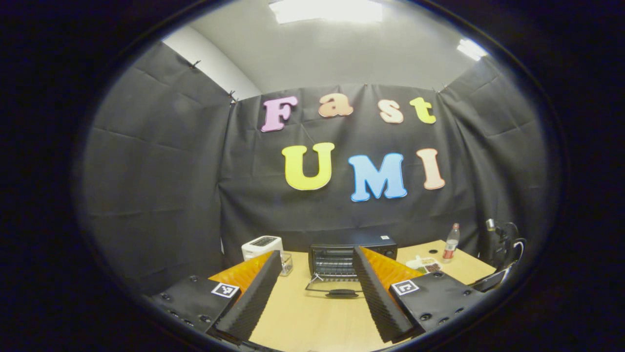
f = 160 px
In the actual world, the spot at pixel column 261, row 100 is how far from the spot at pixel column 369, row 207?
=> The real-world distance between the spot at pixel column 261, row 100 and the spot at pixel column 369, row 207 is approximately 1.335 metres.
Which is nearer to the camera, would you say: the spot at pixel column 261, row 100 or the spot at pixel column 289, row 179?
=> Between the spot at pixel column 261, row 100 and the spot at pixel column 289, row 179, the one that comes first in depth is the spot at pixel column 289, row 179.
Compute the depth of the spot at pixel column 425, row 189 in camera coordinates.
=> The photo places the spot at pixel column 425, row 189 at a depth of 0.840 metres.
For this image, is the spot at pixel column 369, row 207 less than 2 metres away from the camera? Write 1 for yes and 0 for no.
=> 1
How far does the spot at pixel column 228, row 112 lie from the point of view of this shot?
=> In this image, the depth of the spot at pixel column 228, row 112 is roughly 1.215 metres.
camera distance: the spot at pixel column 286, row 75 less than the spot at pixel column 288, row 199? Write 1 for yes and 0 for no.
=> 0
